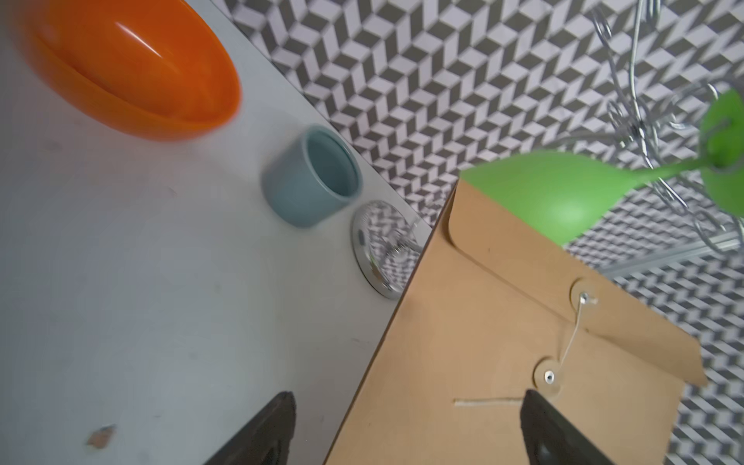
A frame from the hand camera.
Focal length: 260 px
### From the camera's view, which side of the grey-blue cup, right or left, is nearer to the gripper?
right

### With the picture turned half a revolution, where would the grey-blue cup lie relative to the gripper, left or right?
right

